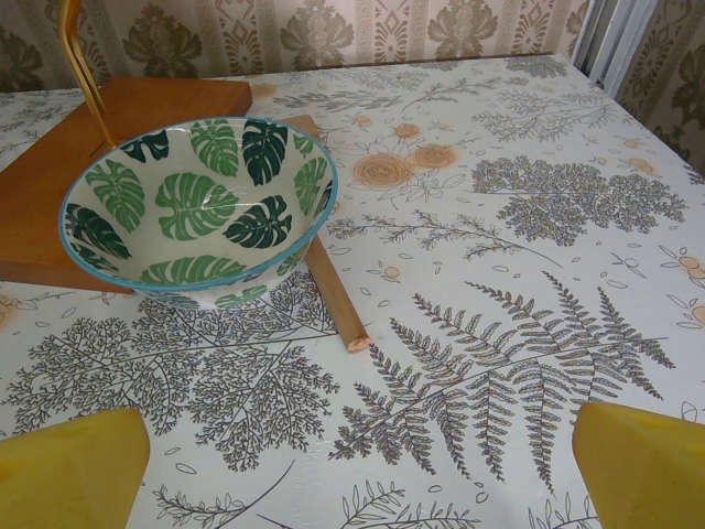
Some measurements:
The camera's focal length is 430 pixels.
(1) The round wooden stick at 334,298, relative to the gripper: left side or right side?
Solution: Left!
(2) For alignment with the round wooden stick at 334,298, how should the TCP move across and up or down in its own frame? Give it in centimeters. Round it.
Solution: The alignment correction needed for the round wooden stick at 334,298 in the tool frame is 1 cm to the left and 3 cm down.
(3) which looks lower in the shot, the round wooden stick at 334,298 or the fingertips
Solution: In the shot, the fingertips appear lower than the round wooden stick at 334,298.
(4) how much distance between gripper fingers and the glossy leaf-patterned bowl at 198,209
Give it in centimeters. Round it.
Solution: Around 19 cm to the glossy leaf-patterned bowl at 198,209.
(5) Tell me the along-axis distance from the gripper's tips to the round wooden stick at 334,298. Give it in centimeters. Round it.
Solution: Roughly 11 cm.
